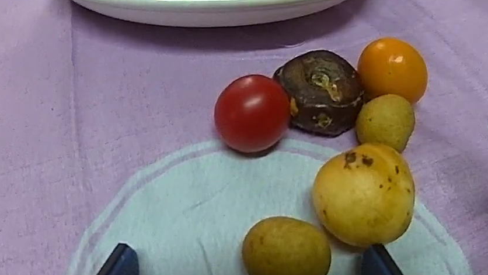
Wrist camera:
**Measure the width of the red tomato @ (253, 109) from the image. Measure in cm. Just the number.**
2.9

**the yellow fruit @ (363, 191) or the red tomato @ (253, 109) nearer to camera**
yellow fruit

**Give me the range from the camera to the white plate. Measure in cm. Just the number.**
15.5

